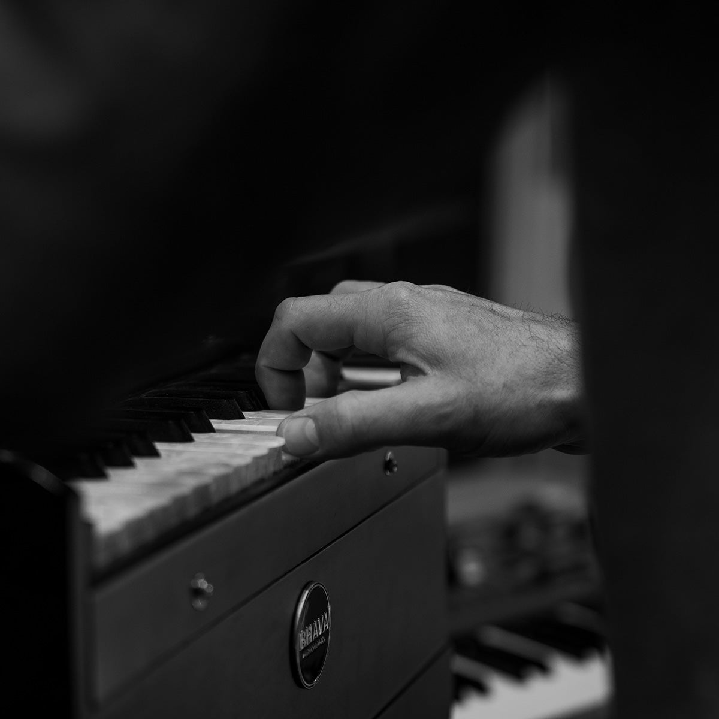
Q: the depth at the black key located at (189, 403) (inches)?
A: Approx. 25.9 inches
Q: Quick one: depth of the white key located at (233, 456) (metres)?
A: Approx. 0.579 metres
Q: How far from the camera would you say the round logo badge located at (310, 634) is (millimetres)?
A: Approx. 610 millimetres
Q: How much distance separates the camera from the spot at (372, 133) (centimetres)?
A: Approx. 84.4 centimetres
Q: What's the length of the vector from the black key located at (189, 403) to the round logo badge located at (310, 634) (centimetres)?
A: Approx. 11.7 centimetres
